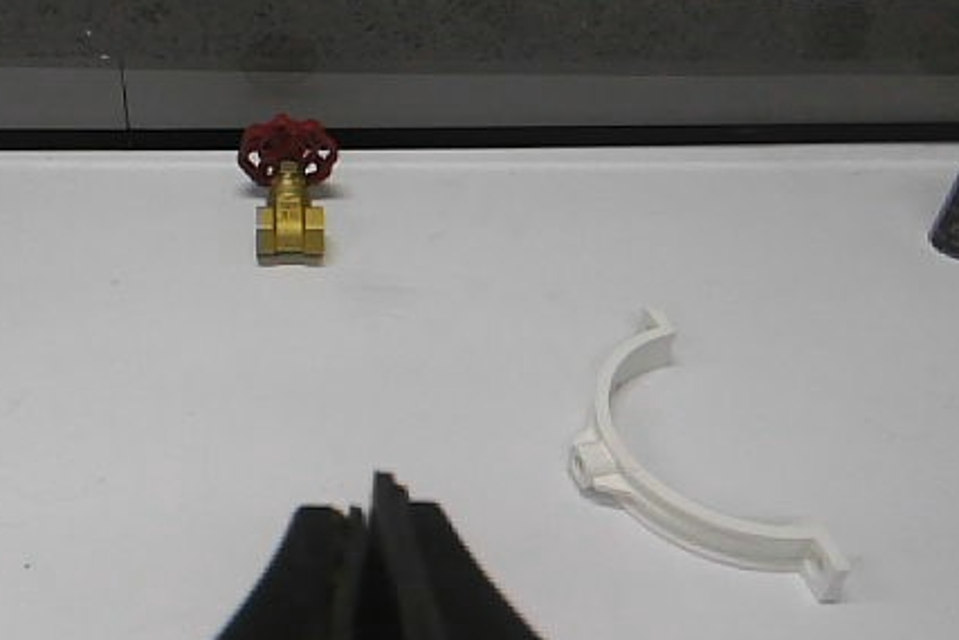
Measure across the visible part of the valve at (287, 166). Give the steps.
Physical size ≈ 7.4 cm
Endpoints: (287, 115), (287, 259)
Size in the image = 259 - 115 = 144 px
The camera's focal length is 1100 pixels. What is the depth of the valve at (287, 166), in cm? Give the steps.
Depth = focal length · physical size / size in the image = 1100 · 7.4 / 144 = 56.5 cm
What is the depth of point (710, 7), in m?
0.58
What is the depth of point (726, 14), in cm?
58.3
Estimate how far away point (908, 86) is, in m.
0.64
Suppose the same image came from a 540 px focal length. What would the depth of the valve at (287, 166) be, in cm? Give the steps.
Depth = focal length · physical size / size in the image = 540 · 7.4 / 144 = 27.8 cm
